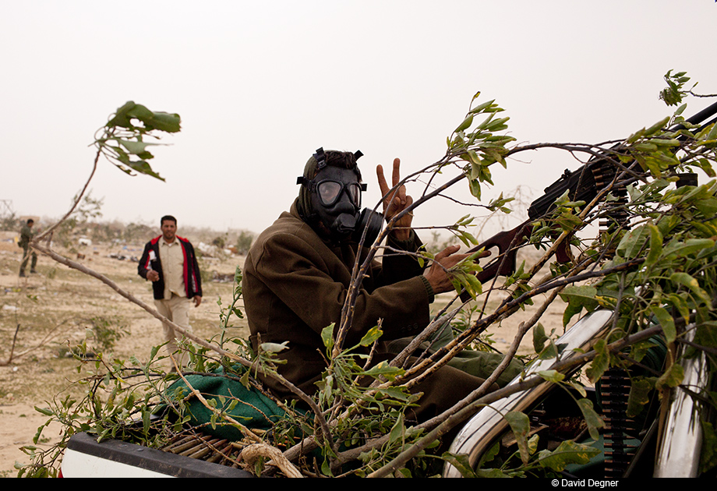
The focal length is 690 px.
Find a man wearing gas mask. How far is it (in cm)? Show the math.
Pixel: (324, 273)
Edges: (298, 179), (427, 418)
Apparent size = sqrt((427 - 298)^2 + (418 - 179)^2) = 272 px
True size ≈ 88.5 cm
Distance from the camera = focal length * true size / apparent size = 690 * 88.5 / 272 = 224.5 cm
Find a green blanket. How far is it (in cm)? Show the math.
Pixel: (225, 400)
Edges: (167, 389), (280, 418)
Apparent size = sqrt((280 - 167)^2 + (418 - 389)^2) = 117 px
True size ≈ 34.2 cm
Distance from the camera = focal length * true size / apparent size = 690 * 34.2 / 117 = 201.7 cm
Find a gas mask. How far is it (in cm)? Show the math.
Pixel: (340, 202)
Edges: (313, 155), (370, 245)
Apparent size = sqrt((370 - 313)^2 + (245 - 155)^2) = 107 px
True size ≈ 37.5 cm
Distance from the camera = focal length * true size / apparent size = 690 * 37.5 / 107 = 241.8 cm
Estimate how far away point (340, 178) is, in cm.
244.6
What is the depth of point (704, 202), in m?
1.467
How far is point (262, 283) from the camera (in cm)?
227.4
